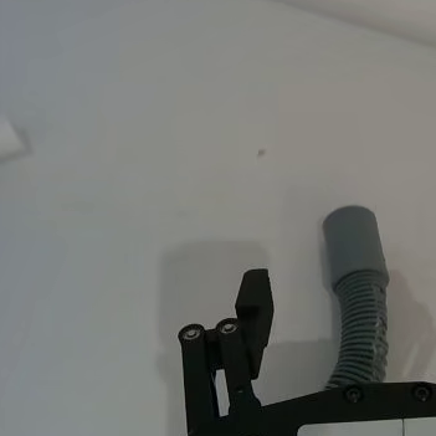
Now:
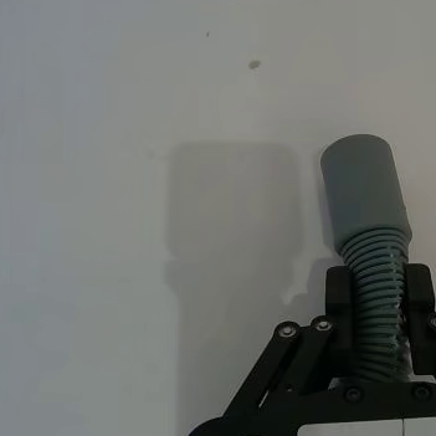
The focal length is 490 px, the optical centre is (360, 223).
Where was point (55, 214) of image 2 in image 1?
[103, 244]
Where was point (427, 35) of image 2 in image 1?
[393, 139]
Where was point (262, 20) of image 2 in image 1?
[272, 119]
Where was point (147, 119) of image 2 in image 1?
[178, 183]
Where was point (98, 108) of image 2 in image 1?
[143, 172]
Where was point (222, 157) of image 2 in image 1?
[232, 214]
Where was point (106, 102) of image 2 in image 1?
[149, 168]
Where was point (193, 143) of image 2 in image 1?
[211, 202]
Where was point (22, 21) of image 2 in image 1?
[95, 106]
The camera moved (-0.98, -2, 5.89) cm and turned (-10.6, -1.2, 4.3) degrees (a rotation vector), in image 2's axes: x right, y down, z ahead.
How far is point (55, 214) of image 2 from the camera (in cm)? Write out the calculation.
Same point in image 1: (103, 244)
Lens distortion: small
With the camera's turn undone = (103, 244) rotated by (10.6, 1.2, -4.3) degrees = (113, 172)
Disparity in x = 113 - 55 = 58 px
Pixels from centre = 113 - 360 = -247 px
Depth = (focal length · move right - pixels from centre · move ahead) / disparity = (490 · (-0.98) - (-247) · 5.89) / 58 = (-480.2 - (-1454.83)) / 58 = 974.63 / 58 = 16.8 cm
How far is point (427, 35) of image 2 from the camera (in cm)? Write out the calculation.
Same point in image 1: (393, 139)
Lens distortion: small
With the camera's turn undone = (393, 139) rotated by (10.6, 1.2, -4.3) degrees = (395, 39)
Disparity in x = 395 - 427 = -32 px
Pixels from centre = 395 - 360 = 35 px
Depth = (focal length · move right - pixels from centre · move ahead) / disparity = (490 · (-0.98) - 35 · 5.89) / (-32) = (-480.2 - 206.15) / (-32) = -686.35 / (-32) = 21.4 cm
